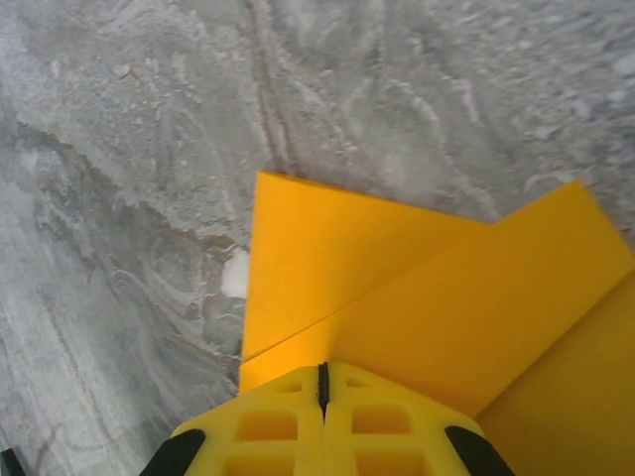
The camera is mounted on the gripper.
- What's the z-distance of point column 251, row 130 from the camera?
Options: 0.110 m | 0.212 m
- 0.110 m
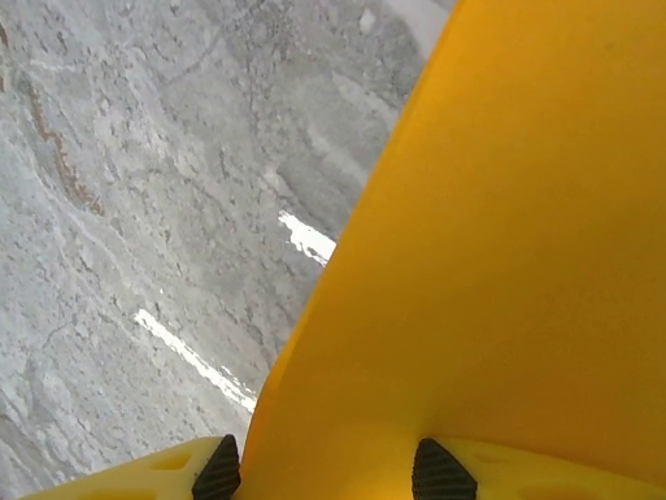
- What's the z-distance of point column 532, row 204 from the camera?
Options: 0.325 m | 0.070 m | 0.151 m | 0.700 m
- 0.070 m
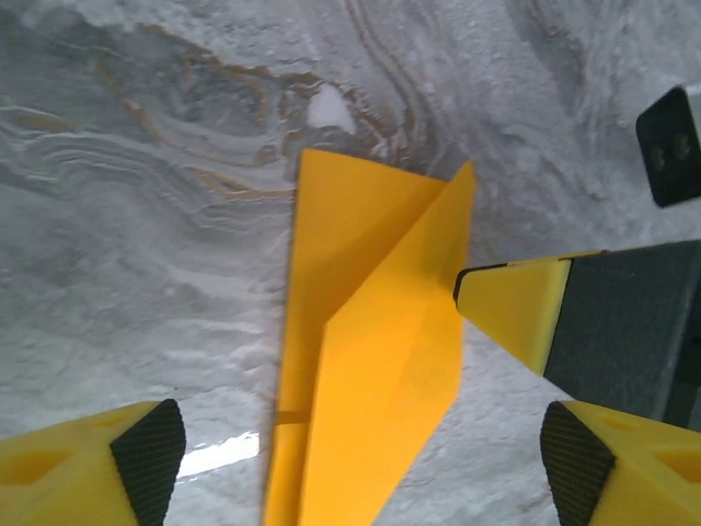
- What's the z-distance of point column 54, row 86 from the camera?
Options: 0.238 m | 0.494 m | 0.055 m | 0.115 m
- 0.115 m
